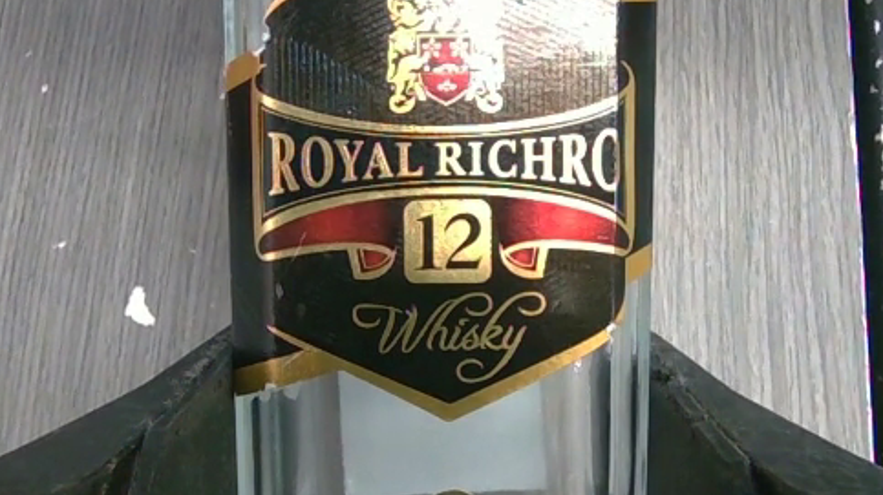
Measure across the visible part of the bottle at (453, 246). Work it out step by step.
Real size ≈ 6.0 cm
Edge pixels: (231, 246), (649, 246)
Apparent size = 649 − 231 = 418 px
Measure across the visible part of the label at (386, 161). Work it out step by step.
Real size ≈ 6.0 cm
Edge pixels: (231, 158), (650, 167)
Apparent size = √((650 − 231)² + (167 − 158)²) = 419 px
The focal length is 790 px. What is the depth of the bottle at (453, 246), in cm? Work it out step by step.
Distance = focal length × real size / apparent size = 790 × 6.0 / 418 = 11.3 cm
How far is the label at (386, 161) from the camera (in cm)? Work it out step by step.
Distance = focal length × real size / apparent size = 790 × 6.0 / 419 = 11.3 cm
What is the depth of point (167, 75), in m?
0.217
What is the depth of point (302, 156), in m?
0.108
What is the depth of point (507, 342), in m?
0.107
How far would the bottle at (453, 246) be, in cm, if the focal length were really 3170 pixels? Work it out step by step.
Distance = focal length × real size / apparent size = 3170 × 6.0 / 418 = 45.5 cm
